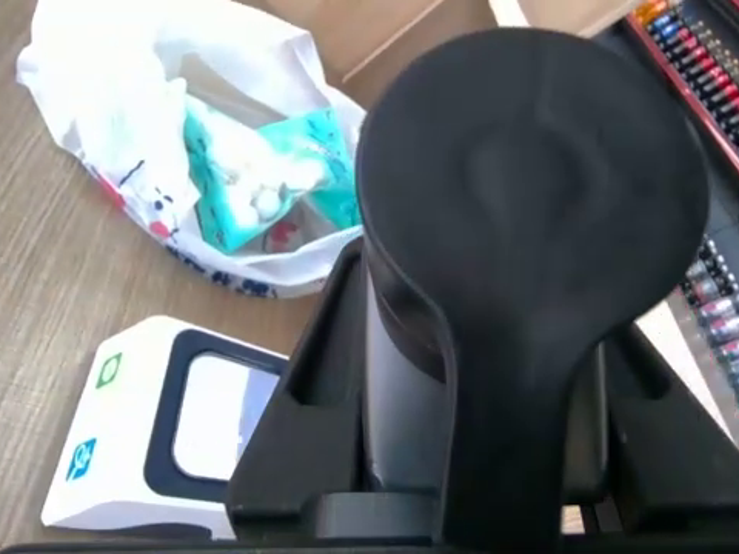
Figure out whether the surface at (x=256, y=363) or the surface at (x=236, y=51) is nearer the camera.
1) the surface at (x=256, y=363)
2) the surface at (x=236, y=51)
1

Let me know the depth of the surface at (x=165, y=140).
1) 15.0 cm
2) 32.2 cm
2

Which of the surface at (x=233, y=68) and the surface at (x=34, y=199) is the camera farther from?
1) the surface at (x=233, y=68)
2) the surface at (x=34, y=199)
1

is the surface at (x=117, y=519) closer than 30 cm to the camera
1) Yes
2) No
1

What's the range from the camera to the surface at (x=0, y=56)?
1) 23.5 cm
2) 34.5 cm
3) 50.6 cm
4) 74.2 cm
2

